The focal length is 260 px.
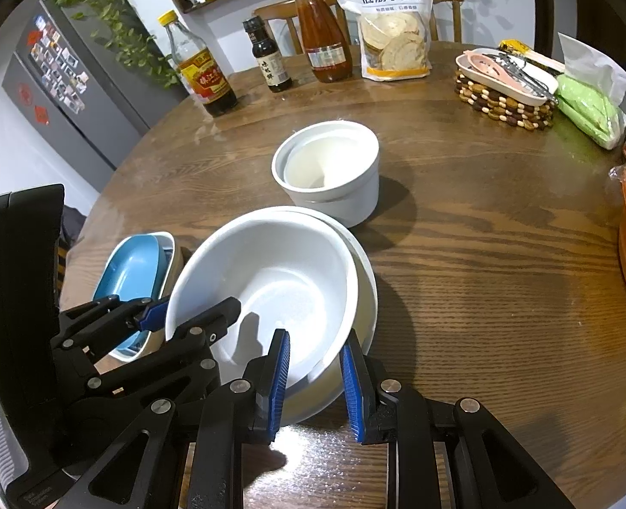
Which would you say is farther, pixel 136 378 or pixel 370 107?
pixel 370 107

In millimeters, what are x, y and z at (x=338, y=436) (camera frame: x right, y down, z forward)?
(17, 122, 146)

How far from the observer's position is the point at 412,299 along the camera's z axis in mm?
180

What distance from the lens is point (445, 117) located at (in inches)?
10.52

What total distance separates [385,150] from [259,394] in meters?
0.263

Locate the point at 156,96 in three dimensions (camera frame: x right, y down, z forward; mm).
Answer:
(-821, -849, 1032)

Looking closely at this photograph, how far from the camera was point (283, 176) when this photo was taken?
19.7 centimetres

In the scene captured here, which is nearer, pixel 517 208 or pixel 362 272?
pixel 362 272

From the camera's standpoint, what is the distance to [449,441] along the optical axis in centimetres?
5.8

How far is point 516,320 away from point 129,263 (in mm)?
405

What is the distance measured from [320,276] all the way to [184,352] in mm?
90

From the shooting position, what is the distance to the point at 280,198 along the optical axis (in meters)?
0.267

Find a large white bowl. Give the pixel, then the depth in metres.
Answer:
[273,275], 0.180 metres

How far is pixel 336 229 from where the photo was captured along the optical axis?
0.502ft

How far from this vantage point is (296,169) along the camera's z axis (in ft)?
0.700

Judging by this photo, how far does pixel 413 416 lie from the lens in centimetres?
6.0

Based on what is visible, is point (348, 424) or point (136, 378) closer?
point (136, 378)

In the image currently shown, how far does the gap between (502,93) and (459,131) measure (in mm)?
100

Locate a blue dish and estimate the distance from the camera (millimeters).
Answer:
[130,275], 269 millimeters
